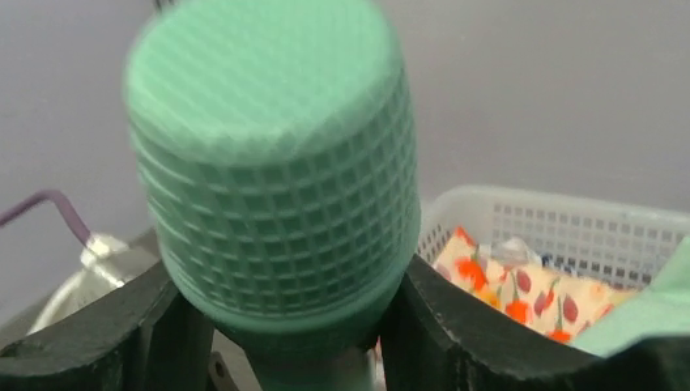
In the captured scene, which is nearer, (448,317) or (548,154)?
(448,317)

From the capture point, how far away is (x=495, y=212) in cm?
57.5

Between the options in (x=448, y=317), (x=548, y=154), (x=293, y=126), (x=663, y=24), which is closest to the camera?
(x=293, y=126)

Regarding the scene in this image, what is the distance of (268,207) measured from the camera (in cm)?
7.4

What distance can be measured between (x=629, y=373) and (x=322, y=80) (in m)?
0.049

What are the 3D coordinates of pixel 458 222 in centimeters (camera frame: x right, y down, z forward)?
(11.2, 2.7, 57.5)

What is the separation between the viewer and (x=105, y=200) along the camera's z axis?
852 millimetres

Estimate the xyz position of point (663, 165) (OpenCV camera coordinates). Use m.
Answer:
(0.308, -0.030, 0.567)

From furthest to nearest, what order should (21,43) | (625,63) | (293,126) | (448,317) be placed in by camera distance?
1. (21,43)
2. (625,63)
3. (448,317)
4. (293,126)

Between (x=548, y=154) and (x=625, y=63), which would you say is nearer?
(x=625, y=63)

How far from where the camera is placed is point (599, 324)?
466mm

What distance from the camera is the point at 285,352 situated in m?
0.101

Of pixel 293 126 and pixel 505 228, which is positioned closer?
pixel 293 126

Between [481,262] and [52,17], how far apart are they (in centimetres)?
63.4

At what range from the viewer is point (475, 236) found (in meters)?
0.583

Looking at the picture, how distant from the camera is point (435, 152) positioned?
719mm

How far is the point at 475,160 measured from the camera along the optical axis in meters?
0.690

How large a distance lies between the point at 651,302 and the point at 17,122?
752mm

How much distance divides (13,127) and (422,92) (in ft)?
1.763

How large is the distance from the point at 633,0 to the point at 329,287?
0.528 m

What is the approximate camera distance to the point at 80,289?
0.709ft

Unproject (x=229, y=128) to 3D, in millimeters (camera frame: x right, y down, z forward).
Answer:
(-14, -8, 69)

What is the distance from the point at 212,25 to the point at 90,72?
0.805 m
